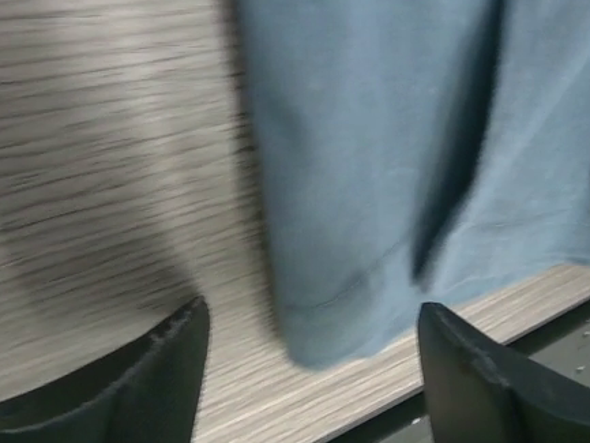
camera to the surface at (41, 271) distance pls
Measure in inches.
About 4.9 inches
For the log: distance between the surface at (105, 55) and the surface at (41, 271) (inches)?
About 2.0 inches
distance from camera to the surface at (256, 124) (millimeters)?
About 135 millimeters
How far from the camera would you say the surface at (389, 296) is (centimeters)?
About 18.0 centimeters
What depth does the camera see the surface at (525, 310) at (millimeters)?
About 241 millimeters
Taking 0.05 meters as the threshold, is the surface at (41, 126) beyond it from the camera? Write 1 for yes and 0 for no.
1
